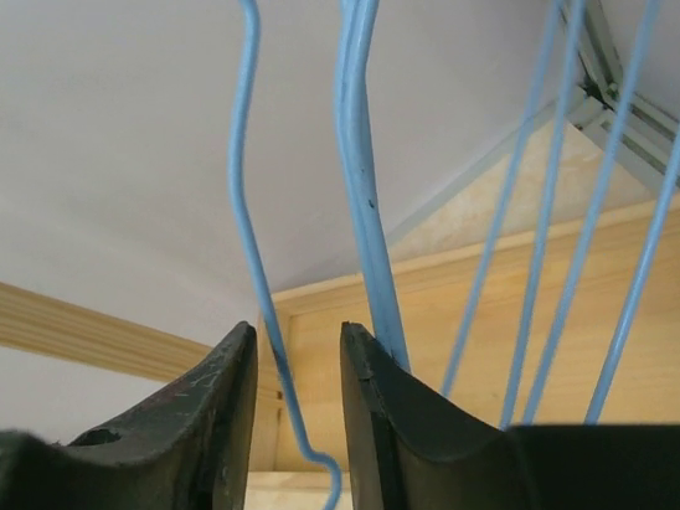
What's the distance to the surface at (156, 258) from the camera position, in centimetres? Depth: 63.7 centimetres.
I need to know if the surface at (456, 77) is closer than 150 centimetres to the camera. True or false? True
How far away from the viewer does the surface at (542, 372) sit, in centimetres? It's 49.4 centimetres away.
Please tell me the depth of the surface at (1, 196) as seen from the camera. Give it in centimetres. Maybe 51.9 centimetres.
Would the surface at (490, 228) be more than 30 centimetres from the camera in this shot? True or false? True
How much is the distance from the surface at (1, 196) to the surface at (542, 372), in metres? I get 0.549 metres.
